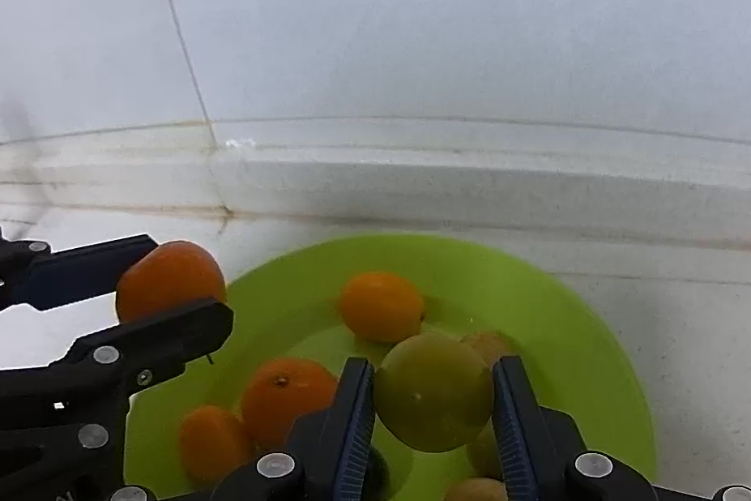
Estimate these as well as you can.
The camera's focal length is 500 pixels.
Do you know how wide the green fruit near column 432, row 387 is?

Approx. 28 millimeters

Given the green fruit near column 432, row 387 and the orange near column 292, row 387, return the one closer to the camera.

The green fruit

